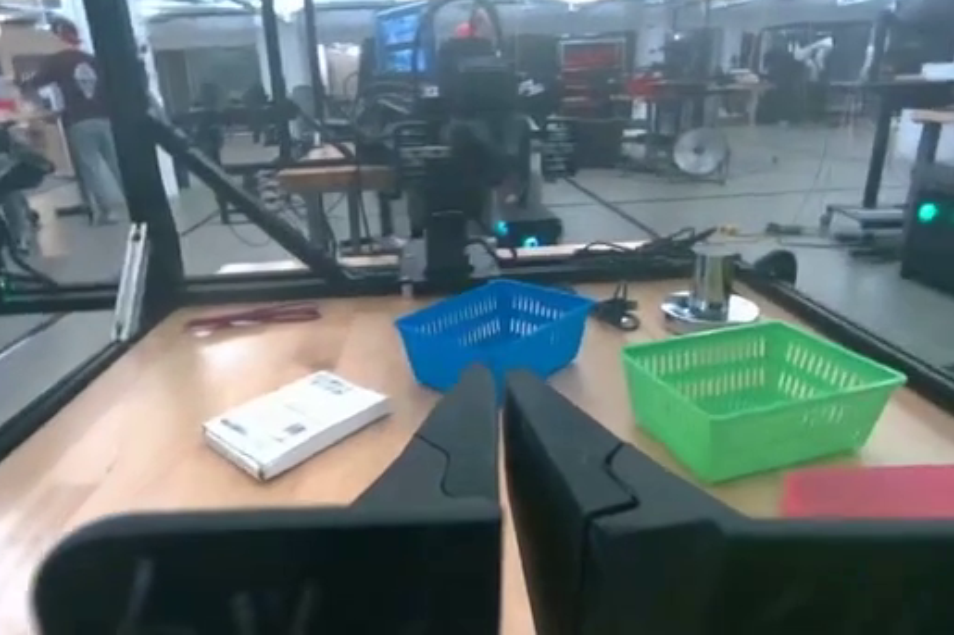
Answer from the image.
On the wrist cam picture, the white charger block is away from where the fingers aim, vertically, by 19 cm down.
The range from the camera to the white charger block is 45 cm.
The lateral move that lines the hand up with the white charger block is 13 cm to the left.
